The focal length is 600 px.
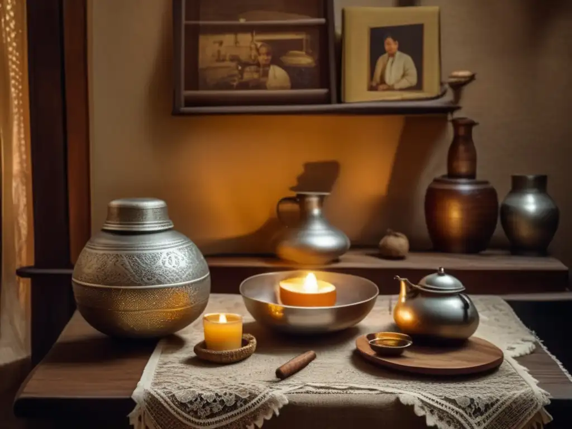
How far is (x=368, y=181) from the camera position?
1.86 meters

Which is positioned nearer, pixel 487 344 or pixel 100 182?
pixel 487 344

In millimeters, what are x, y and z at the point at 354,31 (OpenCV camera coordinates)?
(201, -534, 1734)

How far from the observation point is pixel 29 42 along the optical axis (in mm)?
1751

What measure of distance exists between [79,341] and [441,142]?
4.01 feet

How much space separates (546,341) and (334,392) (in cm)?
101

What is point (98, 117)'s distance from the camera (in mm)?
1823

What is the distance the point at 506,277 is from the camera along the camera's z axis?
1.57m

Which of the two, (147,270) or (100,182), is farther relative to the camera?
(100,182)

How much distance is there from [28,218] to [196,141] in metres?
0.65

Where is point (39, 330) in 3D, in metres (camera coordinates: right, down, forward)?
(-0.75, 0.35, 1.82)

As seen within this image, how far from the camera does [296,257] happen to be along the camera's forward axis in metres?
1.59

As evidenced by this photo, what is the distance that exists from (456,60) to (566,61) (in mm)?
335

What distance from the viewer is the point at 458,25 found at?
5.92ft

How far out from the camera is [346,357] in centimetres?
101

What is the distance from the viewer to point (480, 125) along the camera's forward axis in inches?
72.4

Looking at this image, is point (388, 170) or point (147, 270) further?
point (388, 170)

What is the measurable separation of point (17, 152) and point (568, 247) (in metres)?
1.79

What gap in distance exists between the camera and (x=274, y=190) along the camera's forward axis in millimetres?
1860

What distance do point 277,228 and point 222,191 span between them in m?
0.21

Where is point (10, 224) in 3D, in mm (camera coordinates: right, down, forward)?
(-906, 34, 1961)
